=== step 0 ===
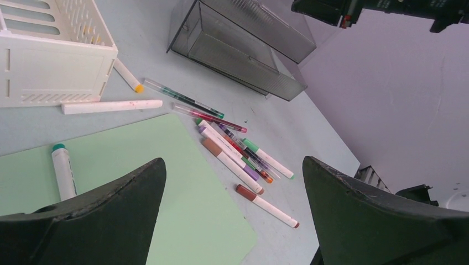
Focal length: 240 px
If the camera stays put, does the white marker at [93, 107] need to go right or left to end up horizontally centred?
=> right
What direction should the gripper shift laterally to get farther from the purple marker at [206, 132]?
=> right
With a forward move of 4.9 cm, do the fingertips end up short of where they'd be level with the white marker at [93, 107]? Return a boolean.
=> true
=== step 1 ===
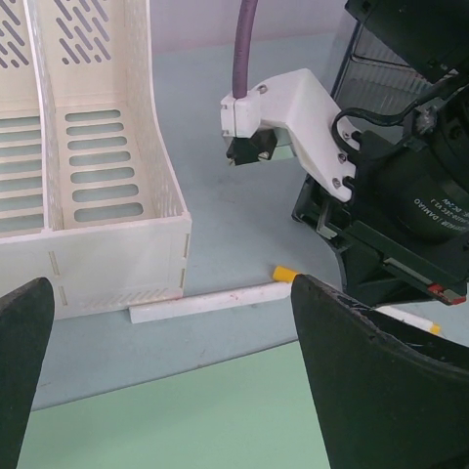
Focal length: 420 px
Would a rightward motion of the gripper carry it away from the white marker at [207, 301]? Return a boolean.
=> false
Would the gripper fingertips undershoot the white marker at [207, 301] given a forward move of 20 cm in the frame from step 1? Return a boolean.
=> false
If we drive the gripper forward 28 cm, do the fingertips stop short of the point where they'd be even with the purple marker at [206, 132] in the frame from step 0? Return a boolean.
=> false
